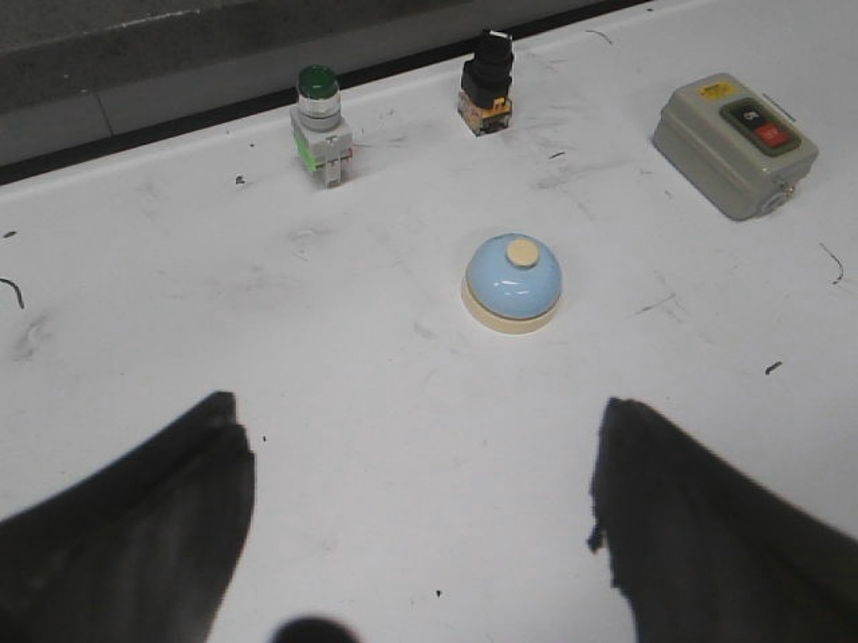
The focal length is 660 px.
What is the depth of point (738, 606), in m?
0.076
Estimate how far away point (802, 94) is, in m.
0.564
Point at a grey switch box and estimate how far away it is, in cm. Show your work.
Position in the image: (725, 137)
Edges: (678, 89), (787, 198)
Size in pixels = sqrt((787 - 678)^2 + (198 - 89)^2) = 154 px
Actual size: about 10.8 cm
Distance from the camera = focal length * actual size / size in pixels = 660 * 10.8 / 154 = 46.3 cm
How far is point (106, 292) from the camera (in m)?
0.400
